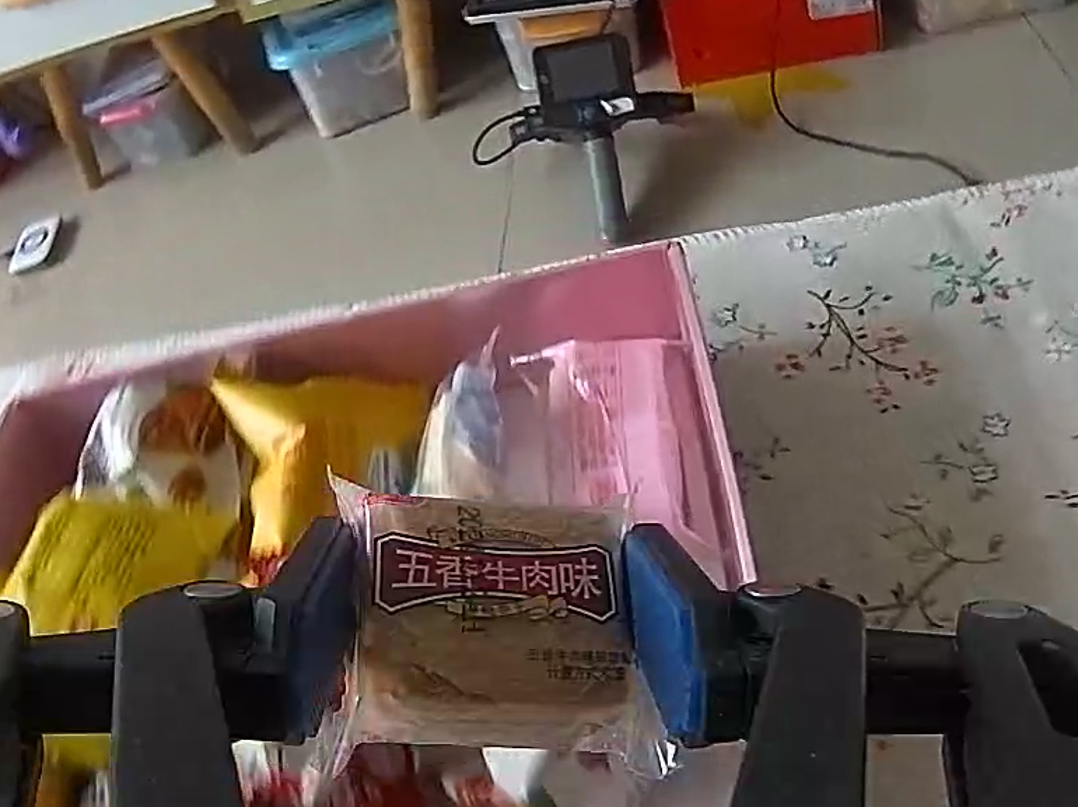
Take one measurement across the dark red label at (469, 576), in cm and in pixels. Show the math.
Actual span: about 3.0 cm
Edges: (373, 572), (615, 583)
Span in pixels = sqrt((615 - 373)^2 + (583 - 572)^2) = 242 px
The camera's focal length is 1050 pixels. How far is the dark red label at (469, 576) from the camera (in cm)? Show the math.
Distance = focal length * actual span / span in pixels = 1050 * 3.0 / 242 = 13.0 cm
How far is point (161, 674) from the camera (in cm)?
7.7
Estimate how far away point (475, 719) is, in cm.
12.2
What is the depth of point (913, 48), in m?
1.01
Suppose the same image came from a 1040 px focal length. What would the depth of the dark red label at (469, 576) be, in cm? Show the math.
Distance = focal length * actual span / span in pixels = 1040 * 3.0 / 242 = 12.9 cm
